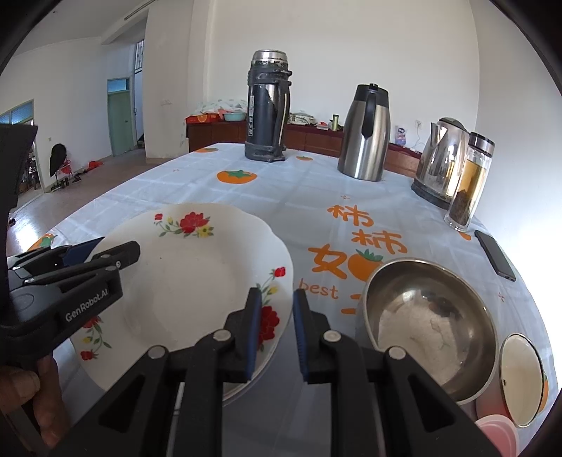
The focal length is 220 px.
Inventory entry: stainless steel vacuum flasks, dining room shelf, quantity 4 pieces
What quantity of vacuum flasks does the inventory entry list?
4 pieces
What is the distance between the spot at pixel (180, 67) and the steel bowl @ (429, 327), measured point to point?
149.4 in
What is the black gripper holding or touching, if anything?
It is touching a white dish decorated with red flowers.
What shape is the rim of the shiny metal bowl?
The rim is round.
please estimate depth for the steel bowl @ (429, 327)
5.0 in
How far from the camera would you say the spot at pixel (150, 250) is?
6.7 in
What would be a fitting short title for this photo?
Tableware and flasks on a table
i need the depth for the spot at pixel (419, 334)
5.0 in
